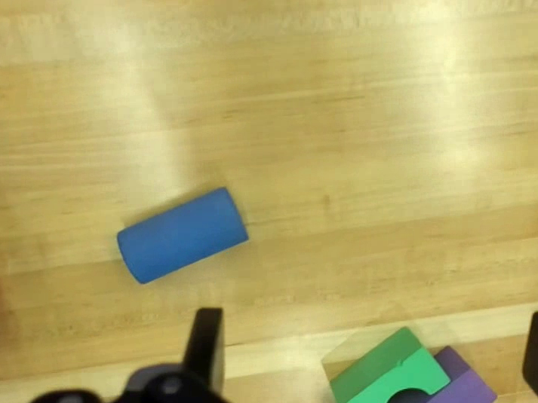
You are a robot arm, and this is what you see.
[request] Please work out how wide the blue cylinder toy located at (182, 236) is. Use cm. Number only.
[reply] 3.7
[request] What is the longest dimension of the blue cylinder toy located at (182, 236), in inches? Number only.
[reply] 3.1
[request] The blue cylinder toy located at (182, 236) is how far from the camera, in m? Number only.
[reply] 0.339
